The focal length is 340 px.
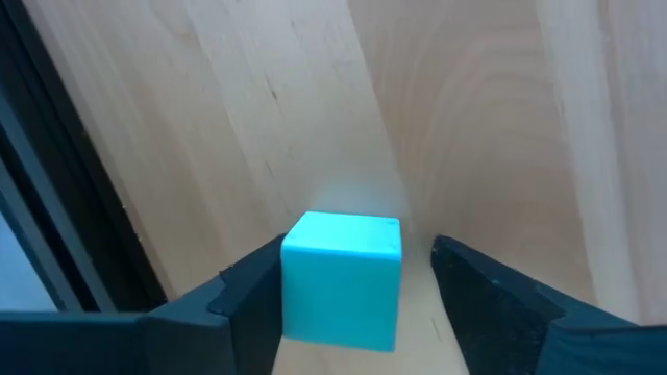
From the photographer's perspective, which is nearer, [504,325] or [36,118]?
[504,325]

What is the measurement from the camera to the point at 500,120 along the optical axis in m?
0.096

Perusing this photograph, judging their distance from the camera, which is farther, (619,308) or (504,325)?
(619,308)

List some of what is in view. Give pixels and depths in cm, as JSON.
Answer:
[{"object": "teal block", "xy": [342, 276], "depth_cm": 8.1}]

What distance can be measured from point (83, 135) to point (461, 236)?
0.423 ft

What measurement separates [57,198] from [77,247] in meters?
0.017

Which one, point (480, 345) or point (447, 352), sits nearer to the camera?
point (480, 345)

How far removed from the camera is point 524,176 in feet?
0.322

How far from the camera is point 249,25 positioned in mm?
99

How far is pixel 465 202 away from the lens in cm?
10.2

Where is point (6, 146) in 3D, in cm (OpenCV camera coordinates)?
(-10.6, -1.5, 10.7)

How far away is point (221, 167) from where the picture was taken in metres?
0.110

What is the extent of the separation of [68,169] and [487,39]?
13.7cm

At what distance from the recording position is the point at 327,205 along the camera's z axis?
0.108m

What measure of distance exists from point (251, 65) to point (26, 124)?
0.074 metres

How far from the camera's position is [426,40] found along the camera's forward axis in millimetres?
94

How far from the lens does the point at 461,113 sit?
0.097 meters

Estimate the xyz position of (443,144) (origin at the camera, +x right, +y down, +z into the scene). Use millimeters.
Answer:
(31, -14, 99)
